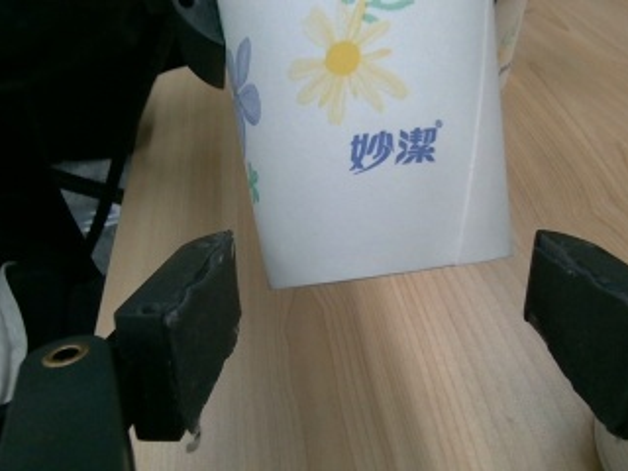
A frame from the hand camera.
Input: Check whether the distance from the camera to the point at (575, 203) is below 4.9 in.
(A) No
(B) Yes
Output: (A) No
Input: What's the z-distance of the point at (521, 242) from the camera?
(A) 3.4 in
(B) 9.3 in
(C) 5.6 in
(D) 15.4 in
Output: (B) 9.3 in
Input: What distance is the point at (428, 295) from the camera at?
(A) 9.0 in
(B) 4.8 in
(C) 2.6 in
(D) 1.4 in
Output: (A) 9.0 in
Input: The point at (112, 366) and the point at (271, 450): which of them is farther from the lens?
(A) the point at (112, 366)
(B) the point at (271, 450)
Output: (B) the point at (271, 450)
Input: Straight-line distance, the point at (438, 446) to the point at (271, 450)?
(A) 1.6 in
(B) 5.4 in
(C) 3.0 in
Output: (C) 3.0 in
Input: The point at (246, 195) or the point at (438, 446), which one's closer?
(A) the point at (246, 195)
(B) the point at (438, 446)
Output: (B) the point at (438, 446)
